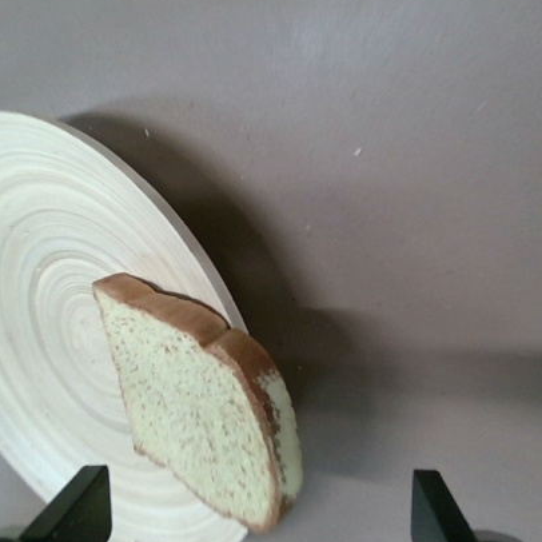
Wrist-cam up/down from the gripper axis toward the plate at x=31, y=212: up
fingertip distance (the bread at x=211, y=417): 81 millimetres
the plate distance to camera: 310 millimetres
the plate lateral displacement from the jaws: left by 150 millimetres
